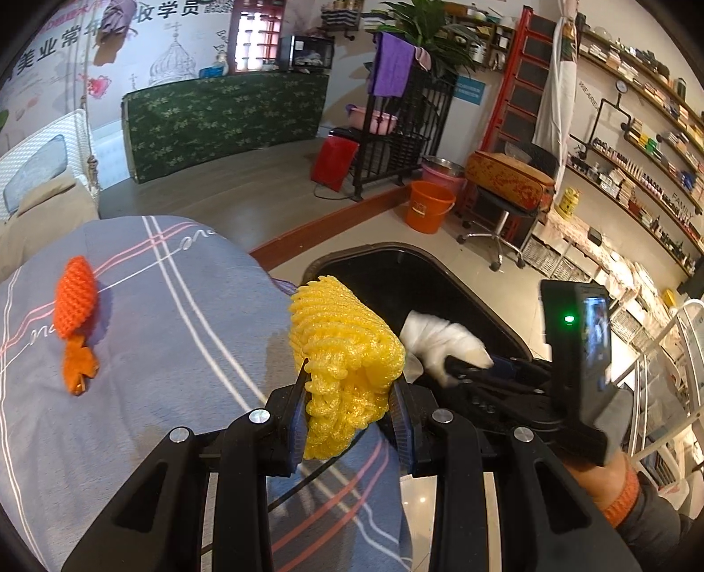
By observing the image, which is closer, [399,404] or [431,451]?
[431,451]

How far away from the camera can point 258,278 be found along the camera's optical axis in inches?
9.60

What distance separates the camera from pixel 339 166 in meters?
1.517

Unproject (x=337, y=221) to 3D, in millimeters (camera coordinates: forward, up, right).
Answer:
(1427, 345, -77)

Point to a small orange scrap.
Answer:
(78, 369)

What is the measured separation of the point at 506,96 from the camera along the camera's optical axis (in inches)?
50.57

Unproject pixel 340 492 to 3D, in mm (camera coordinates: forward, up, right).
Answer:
(124, -117, -7)

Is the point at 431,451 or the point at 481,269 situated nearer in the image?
the point at 431,451

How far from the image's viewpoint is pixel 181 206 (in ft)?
4.200

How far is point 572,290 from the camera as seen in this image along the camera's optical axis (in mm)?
116

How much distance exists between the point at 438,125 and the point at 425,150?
268 millimetres

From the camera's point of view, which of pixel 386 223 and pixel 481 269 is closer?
pixel 481 269

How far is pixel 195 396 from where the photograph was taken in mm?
152

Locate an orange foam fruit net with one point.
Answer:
[75,304]

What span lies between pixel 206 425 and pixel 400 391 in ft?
0.416

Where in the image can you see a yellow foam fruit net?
[345, 353]

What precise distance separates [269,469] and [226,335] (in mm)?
151

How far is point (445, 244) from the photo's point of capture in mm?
1591

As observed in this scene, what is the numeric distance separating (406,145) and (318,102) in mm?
1206

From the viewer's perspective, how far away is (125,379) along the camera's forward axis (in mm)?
150
